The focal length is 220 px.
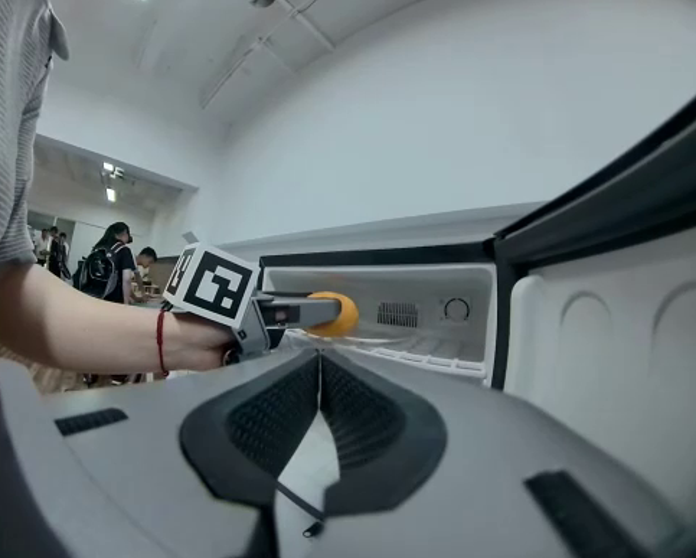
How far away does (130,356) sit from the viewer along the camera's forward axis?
0.482 ft

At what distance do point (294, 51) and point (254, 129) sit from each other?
0.905m

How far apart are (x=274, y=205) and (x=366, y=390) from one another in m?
1.609

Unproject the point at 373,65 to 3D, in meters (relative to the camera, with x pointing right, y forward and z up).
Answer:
(0.228, 1.042, 1.383)

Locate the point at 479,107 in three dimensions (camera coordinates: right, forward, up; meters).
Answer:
(0.613, 0.727, 0.720)

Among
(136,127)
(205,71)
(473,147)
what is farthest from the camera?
(205,71)

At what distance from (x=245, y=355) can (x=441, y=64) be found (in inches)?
57.96

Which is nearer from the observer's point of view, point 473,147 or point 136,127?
point 473,147

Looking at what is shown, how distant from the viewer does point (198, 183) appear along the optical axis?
6.451ft

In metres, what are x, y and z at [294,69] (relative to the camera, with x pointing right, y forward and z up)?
(-0.456, 1.496, 2.023)

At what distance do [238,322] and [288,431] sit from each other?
133mm

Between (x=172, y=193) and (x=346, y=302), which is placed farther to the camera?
(x=172, y=193)

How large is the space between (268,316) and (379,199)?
3.037 feet

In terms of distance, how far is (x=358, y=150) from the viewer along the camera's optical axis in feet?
3.587

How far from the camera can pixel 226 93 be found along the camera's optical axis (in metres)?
1.732

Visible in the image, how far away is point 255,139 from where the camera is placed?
1.776m

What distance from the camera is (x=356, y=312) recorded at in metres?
0.309

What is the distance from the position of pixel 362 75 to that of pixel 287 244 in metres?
1.295

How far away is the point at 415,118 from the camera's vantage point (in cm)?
90.2

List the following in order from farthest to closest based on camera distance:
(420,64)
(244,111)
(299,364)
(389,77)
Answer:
(244,111)
(389,77)
(420,64)
(299,364)

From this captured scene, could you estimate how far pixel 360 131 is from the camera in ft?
3.557

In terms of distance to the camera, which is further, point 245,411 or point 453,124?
point 453,124

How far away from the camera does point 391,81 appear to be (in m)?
0.972
